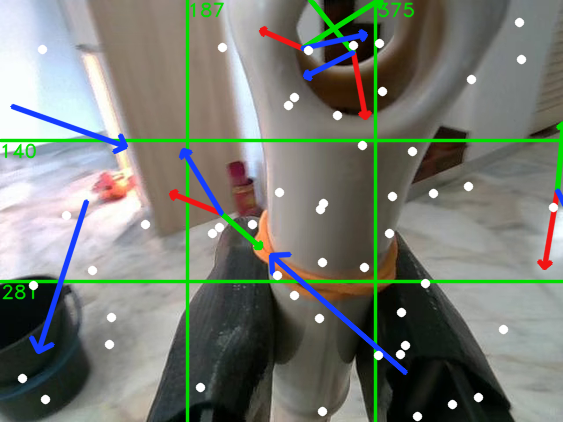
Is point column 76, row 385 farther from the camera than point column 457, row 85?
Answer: Yes
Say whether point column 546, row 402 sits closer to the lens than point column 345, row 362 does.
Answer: No
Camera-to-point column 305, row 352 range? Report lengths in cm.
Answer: Approx. 7.2 cm
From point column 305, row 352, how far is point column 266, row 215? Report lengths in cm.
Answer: Approx. 2.9 cm
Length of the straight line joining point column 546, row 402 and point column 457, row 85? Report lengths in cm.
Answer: Approx. 105.9 cm
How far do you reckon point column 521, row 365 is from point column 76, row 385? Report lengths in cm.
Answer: Approx. 114.3 cm
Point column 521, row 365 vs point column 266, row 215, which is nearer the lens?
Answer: Point column 266, row 215
